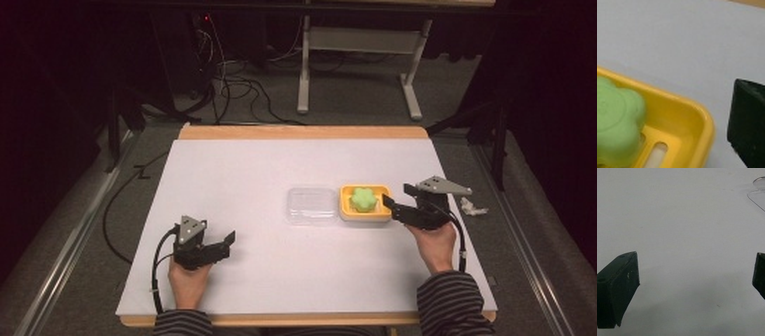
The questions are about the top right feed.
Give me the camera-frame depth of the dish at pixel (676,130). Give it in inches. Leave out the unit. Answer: 8.5
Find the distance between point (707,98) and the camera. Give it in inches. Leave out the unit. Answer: 10.3
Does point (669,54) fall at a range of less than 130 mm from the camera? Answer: no
